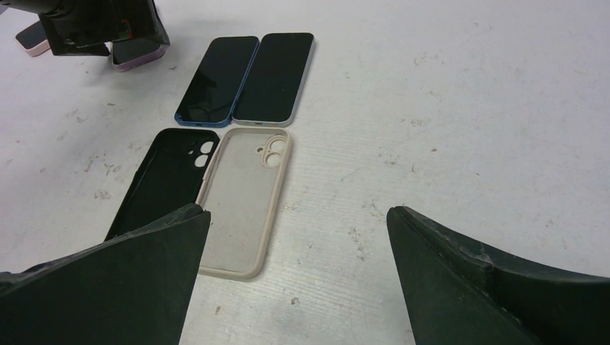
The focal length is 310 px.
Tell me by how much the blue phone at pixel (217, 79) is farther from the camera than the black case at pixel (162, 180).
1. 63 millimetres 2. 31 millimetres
1.
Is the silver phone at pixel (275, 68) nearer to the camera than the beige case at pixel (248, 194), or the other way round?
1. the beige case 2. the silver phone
1.
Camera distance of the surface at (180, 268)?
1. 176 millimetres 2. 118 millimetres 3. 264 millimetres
2.
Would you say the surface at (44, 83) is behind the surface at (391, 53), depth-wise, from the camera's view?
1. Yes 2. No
1.
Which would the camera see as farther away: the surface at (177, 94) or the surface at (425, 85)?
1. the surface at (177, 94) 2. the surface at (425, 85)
1.
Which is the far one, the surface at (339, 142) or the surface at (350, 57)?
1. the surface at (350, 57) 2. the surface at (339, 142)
1.
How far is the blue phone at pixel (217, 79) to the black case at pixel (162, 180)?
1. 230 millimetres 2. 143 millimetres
2.
